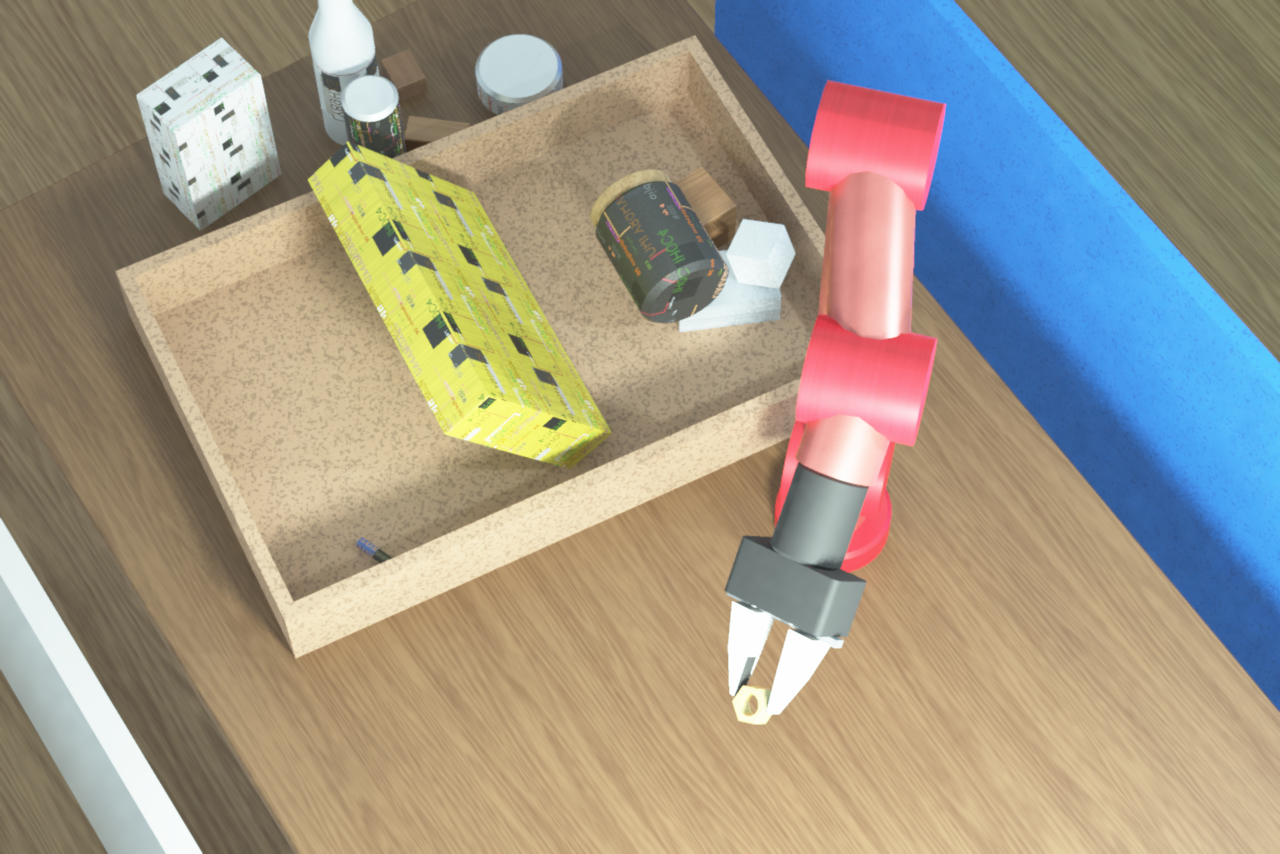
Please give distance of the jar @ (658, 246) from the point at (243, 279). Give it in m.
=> Around 0.42 metres
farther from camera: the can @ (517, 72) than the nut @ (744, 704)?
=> Yes
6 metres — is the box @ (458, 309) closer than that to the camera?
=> Yes
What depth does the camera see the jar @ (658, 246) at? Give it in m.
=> Around 2.45 metres
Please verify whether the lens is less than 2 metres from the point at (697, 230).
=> No
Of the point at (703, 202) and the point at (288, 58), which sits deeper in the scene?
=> The point at (288, 58)
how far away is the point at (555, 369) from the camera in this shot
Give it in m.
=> Around 2.46 metres
